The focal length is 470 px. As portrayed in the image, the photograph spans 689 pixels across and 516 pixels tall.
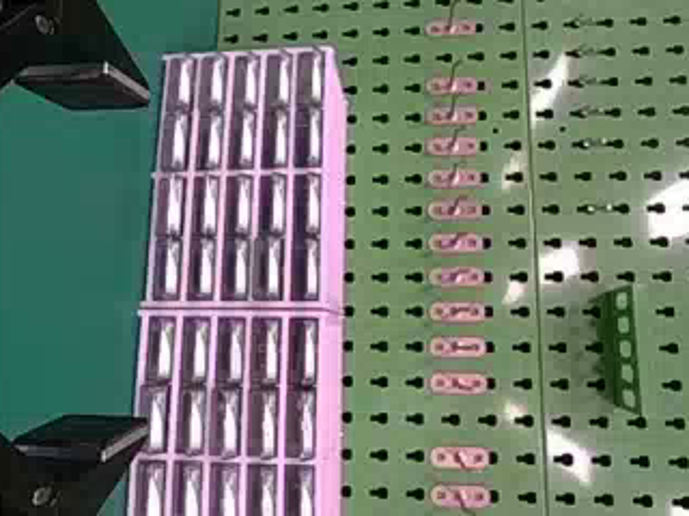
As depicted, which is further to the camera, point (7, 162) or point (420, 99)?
point (420, 99)

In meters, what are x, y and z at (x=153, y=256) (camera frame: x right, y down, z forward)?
(-0.226, -0.001, 0.564)

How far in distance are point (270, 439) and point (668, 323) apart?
21.54 inches

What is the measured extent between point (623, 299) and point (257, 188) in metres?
0.490

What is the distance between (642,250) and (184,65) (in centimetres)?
66.8

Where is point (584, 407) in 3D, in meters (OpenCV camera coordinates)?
(0.325, 0.203, 0.610)

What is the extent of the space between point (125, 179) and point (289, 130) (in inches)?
7.65

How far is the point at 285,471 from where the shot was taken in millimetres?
505

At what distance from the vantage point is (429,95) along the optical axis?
716 mm

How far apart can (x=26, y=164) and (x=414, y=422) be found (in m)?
0.549

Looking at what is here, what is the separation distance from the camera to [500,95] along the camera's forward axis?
0.701m

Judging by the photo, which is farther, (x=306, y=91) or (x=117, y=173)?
(x=306, y=91)

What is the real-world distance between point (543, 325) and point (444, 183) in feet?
0.815

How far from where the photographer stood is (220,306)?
0.542 m

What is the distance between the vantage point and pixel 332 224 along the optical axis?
59.6 centimetres

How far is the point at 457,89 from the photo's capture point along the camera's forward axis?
71.2 cm

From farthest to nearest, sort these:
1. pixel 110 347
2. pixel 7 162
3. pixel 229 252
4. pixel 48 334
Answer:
pixel 229 252
pixel 110 347
pixel 48 334
pixel 7 162

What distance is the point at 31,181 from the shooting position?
1.326 ft

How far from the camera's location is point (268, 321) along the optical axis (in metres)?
0.532

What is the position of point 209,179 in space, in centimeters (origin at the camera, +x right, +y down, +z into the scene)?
(-16.3, -9.5, 57.3)

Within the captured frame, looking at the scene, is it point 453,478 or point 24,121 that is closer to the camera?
point 24,121

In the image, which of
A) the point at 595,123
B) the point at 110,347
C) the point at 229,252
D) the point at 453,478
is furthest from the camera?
the point at 595,123

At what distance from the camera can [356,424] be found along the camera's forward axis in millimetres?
647
